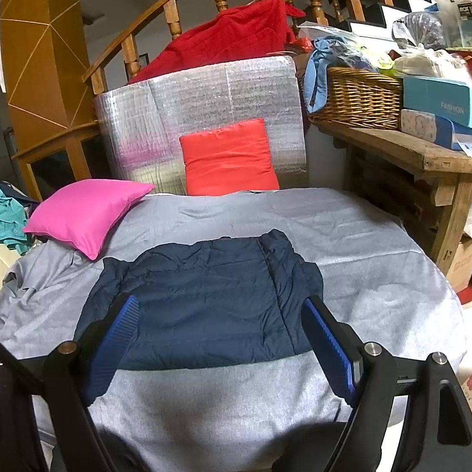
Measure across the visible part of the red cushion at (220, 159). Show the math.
Physical size ≈ 38.5 cm
Opposite edges: (185, 165), (270, 153)
Size in pixels = √((270 - 185)² + (165 - 153)²) = 86 px
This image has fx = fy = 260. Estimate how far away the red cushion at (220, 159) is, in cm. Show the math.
Distance from the camera = focal length × physical size / size in pixels = 260 × 38.5 / 86 = 116.4 cm
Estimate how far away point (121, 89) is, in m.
1.050
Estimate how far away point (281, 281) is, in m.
0.440
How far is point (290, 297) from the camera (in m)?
0.409
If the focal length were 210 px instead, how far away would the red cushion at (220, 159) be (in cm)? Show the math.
Distance from the camera = focal length × physical size / size in pixels = 210 × 38.5 / 86 = 94.0 cm
